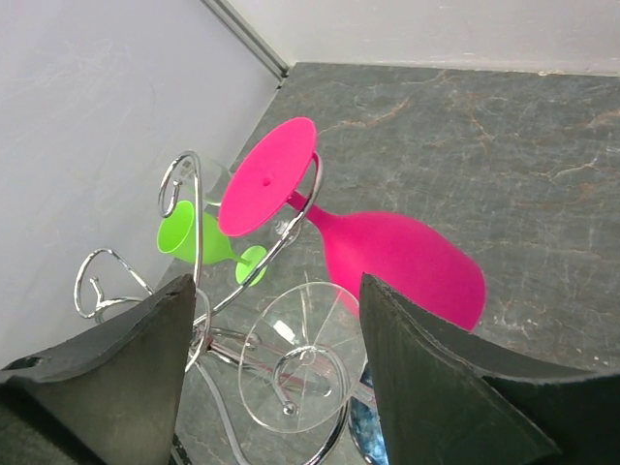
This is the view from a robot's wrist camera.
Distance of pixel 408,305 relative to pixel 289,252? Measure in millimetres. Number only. 564
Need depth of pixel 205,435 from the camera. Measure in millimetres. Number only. 614
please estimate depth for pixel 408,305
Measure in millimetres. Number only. 111
